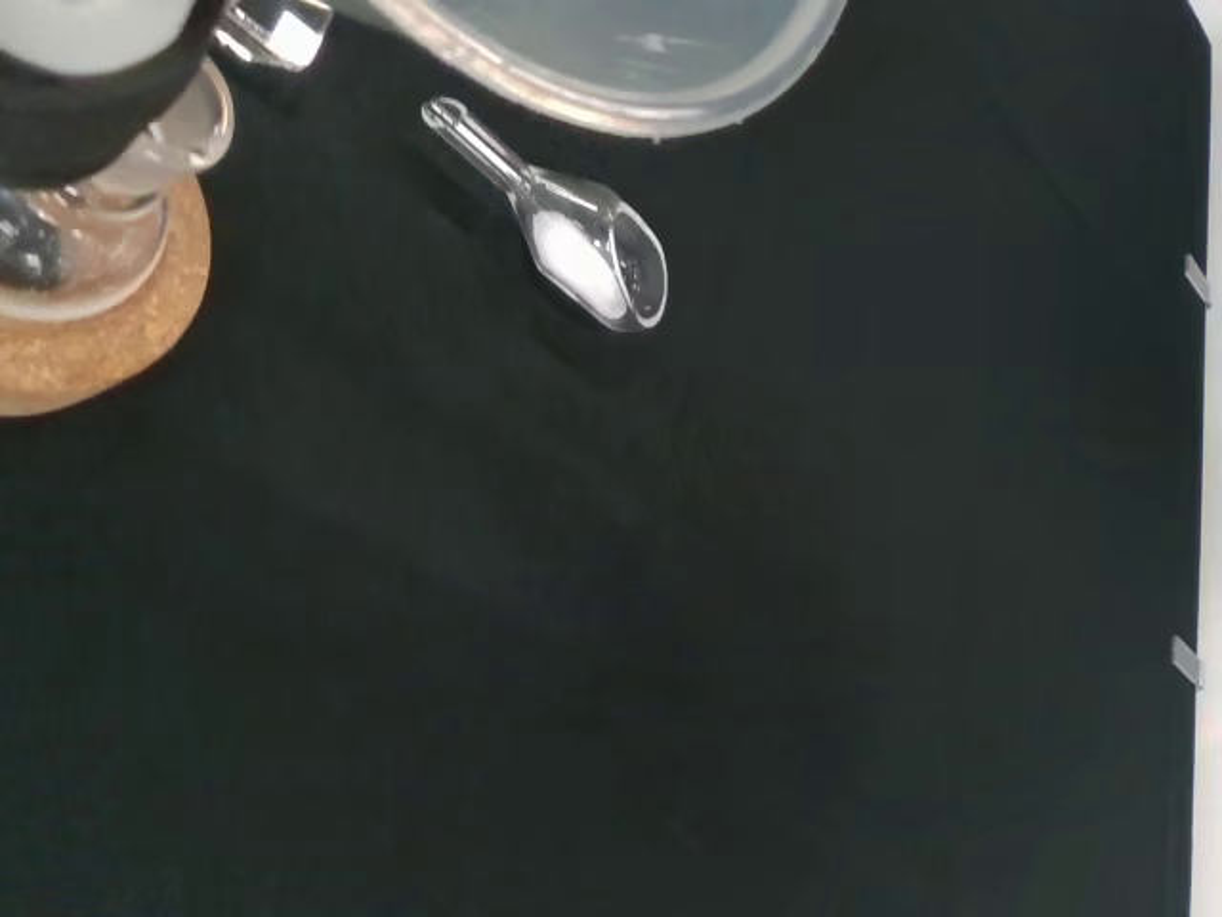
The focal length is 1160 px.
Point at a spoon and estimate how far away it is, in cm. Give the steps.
Location: (596, 249)
Opposite edges: (443, 98), (662, 316)
Size in pixels = √((662 - 443)² + (316 - 98)²) = 309 px
Physical size ≈ 10.3 cm
Depth = focal length × physical size / size in pixels = 1160 × 10.3 / 309 = 38.7 cm
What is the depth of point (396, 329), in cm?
34.3
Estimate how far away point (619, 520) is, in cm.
39.9
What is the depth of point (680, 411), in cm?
42.9
